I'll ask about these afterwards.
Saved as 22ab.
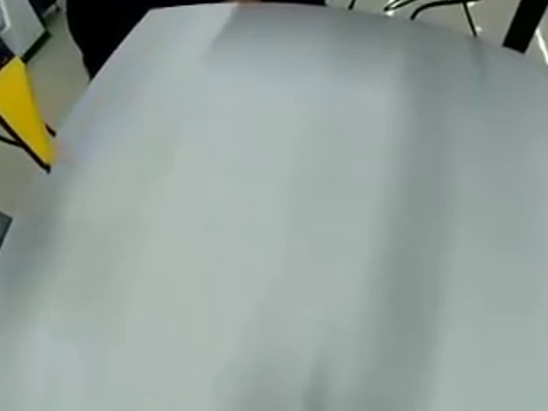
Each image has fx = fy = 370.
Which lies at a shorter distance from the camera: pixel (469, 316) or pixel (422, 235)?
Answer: pixel (469, 316)
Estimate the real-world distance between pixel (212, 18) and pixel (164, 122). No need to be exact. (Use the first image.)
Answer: roughly 0.15 m
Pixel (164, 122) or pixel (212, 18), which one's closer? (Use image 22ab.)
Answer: pixel (164, 122)
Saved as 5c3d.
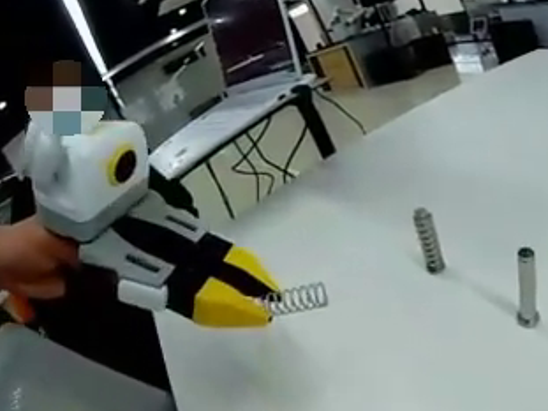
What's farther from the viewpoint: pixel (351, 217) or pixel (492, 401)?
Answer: pixel (351, 217)
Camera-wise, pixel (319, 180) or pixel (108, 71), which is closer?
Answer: pixel (319, 180)
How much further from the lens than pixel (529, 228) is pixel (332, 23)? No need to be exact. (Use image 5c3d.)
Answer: roughly 5.03 m
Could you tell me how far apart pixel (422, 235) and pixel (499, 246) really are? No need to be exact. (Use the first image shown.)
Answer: roughly 0.05 m
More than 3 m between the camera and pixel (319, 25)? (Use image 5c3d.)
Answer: yes
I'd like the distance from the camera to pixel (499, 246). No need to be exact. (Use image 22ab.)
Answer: roughly 0.20 m
